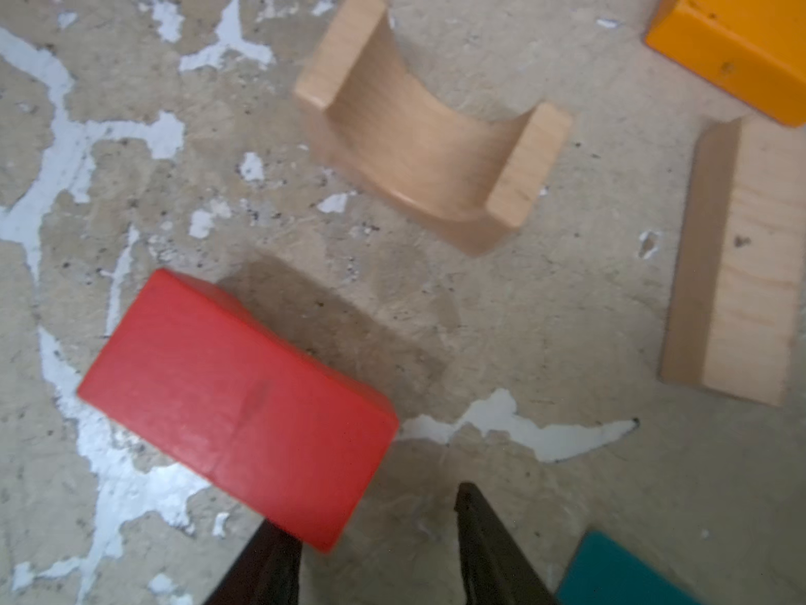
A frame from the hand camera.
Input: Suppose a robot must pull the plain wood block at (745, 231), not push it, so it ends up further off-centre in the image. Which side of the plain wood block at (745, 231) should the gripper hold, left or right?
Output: right
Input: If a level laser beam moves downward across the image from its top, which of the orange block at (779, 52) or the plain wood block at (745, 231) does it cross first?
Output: the orange block
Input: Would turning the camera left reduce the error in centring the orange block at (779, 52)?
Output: no
